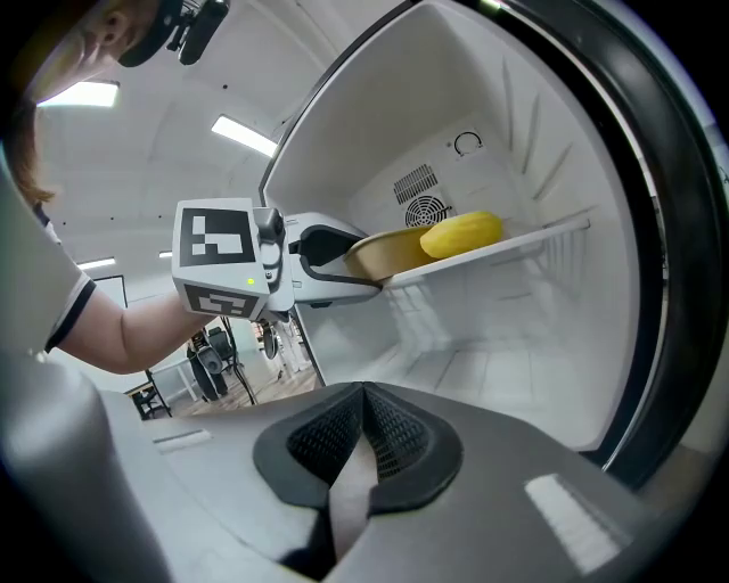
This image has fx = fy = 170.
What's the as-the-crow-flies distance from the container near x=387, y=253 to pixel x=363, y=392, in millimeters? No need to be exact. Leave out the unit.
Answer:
140
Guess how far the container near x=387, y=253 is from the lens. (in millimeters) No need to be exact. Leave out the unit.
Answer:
187
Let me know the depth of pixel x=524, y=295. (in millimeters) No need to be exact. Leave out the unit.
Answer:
228
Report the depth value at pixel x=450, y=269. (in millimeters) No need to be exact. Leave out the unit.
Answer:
311
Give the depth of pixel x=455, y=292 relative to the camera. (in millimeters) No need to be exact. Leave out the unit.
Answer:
315
